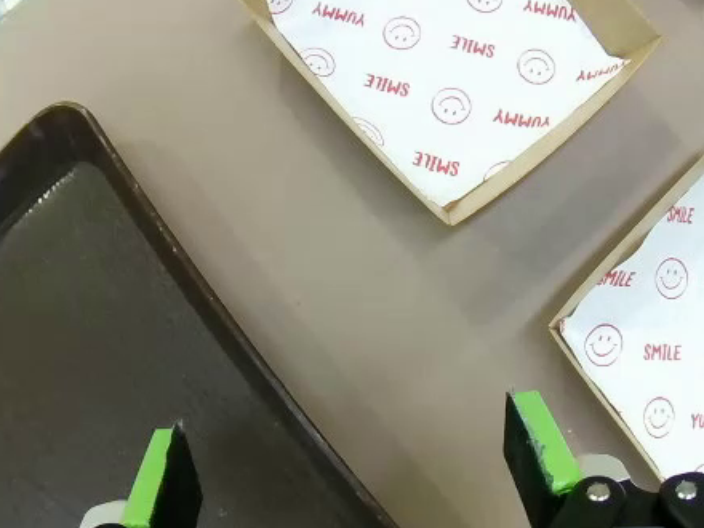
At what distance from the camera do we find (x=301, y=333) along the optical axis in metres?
0.248

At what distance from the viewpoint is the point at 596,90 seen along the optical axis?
0.799 feet

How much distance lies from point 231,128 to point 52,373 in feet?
0.487

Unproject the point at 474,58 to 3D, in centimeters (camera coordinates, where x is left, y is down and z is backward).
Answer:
(-5.7, -9.4, -25.2)

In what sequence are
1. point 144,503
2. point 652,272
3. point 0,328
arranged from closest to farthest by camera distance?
point 144,503 < point 652,272 < point 0,328

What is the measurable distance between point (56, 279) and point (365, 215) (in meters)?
0.154

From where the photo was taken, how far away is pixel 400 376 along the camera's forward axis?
241mm

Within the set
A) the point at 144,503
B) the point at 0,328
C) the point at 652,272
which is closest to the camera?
the point at 144,503

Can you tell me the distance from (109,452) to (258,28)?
21.7cm

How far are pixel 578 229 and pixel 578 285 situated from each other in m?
0.024

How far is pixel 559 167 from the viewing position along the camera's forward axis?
9.58 inches

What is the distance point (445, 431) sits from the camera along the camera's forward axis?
0.237 meters

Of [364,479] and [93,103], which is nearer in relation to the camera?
[364,479]

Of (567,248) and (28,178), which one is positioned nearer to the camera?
(567,248)

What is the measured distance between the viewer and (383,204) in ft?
0.820

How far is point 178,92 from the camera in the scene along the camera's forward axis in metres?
0.267

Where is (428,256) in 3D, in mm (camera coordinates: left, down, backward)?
(-32, -3, -245)

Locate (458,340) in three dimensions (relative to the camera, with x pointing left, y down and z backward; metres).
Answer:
(-0.045, 0.032, -0.241)

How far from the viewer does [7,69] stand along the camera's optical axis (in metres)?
0.282

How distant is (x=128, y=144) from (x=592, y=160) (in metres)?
0.219

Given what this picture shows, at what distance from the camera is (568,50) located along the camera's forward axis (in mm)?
247

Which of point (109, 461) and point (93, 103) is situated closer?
point (109, 461)

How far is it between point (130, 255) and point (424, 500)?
0.172 m
